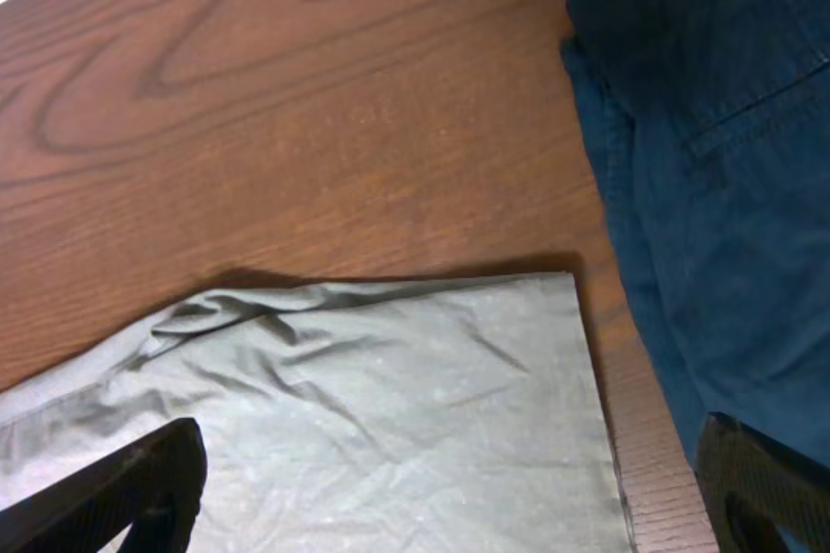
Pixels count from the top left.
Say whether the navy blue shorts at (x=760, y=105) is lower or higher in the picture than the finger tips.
higher
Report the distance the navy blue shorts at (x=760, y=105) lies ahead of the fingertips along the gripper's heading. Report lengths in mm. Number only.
171
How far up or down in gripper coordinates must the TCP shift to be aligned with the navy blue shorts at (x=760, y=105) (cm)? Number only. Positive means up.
+4.7
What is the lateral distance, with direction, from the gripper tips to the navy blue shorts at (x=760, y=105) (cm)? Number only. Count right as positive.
+14.5
